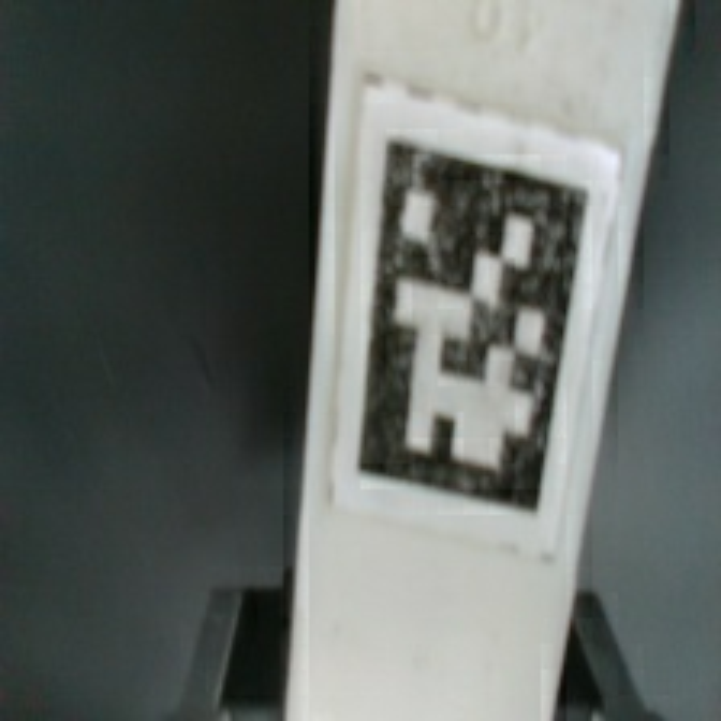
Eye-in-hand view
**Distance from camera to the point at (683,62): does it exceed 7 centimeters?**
yes

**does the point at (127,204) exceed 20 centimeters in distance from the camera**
no

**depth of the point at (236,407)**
Looks like 9.3 centimeters.

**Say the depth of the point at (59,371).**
Roughly 9.1 centimeters from the viewpoint.

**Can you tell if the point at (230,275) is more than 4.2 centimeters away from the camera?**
yes

